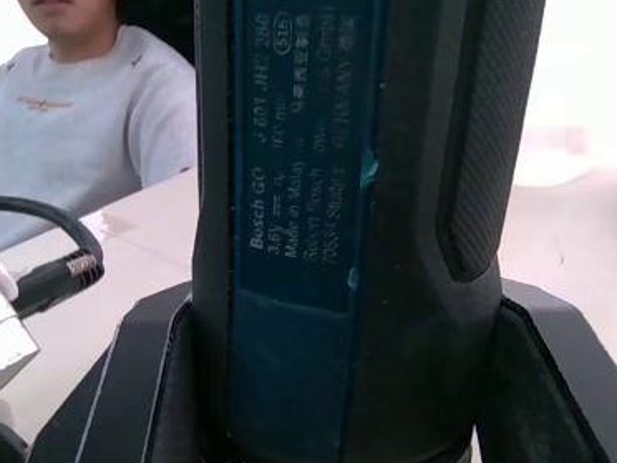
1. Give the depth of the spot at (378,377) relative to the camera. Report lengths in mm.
70
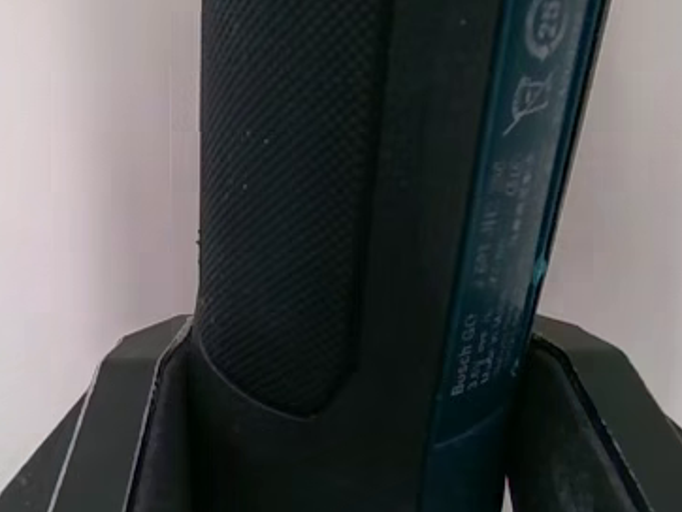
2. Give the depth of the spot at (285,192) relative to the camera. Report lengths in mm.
65
